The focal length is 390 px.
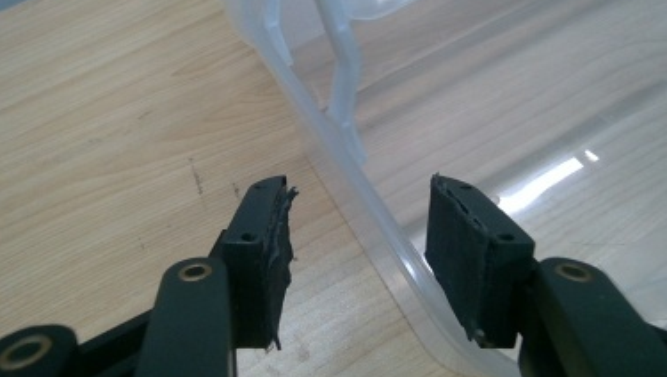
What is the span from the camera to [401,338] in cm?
18.5

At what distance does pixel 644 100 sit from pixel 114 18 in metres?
0.39

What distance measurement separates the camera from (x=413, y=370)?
0.584 ft

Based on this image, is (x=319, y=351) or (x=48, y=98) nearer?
(x=319, y=351)

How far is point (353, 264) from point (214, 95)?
0.16m

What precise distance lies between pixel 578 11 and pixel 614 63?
4.9 centimetres

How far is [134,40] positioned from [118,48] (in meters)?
0.01

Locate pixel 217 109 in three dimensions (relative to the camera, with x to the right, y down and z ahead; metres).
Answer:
(-0.080, -0.055, 0.264)

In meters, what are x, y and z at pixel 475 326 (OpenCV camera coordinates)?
(0.030, 0.029, 0.082)

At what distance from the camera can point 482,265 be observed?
0.259ft

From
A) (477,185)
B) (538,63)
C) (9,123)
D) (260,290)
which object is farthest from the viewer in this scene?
(9,123)

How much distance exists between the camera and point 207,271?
0.07 metres

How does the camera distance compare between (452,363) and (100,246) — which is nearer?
(452,363)

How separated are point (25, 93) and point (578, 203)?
15.41 inches

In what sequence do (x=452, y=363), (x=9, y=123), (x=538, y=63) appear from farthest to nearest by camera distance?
(x=9, y=123) > (x=538, y=63) > (x=452, y=363)

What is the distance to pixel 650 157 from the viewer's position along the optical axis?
213 mm

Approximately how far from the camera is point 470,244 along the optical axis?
0.276 ft

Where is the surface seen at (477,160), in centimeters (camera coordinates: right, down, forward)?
(8.2, -1.6, 22.4)

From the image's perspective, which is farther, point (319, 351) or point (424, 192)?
point (424, 192)

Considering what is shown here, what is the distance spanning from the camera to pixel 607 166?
21.3 cm

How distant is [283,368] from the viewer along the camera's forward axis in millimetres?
184

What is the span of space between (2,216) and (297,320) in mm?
211

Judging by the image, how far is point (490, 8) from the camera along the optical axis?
27.9 cm
